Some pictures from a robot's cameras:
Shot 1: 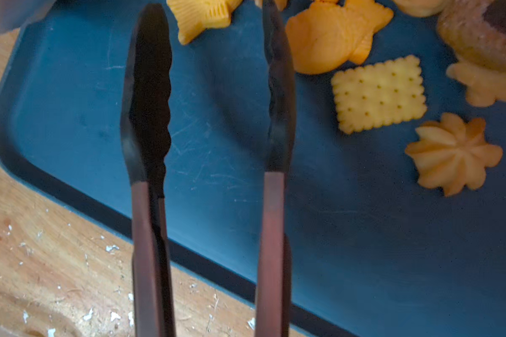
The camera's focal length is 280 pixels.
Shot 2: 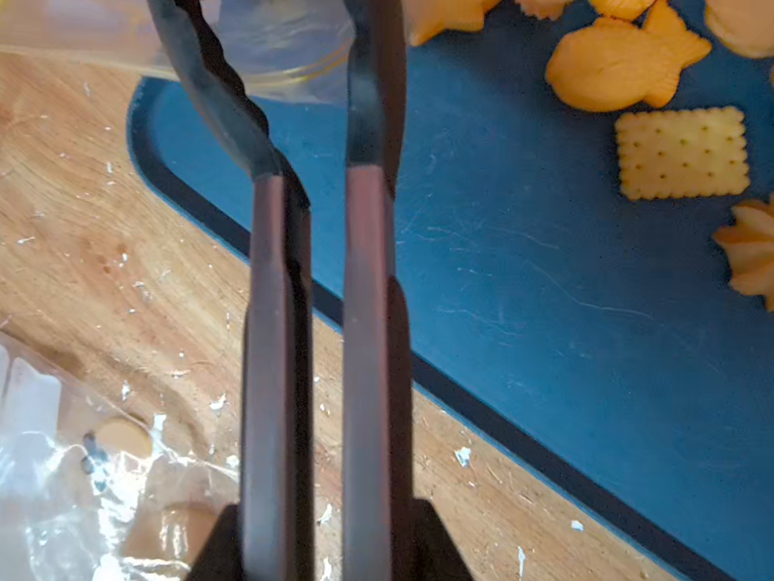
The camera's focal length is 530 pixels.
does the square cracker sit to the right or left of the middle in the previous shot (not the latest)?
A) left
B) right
B
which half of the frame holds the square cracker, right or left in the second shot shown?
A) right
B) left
A
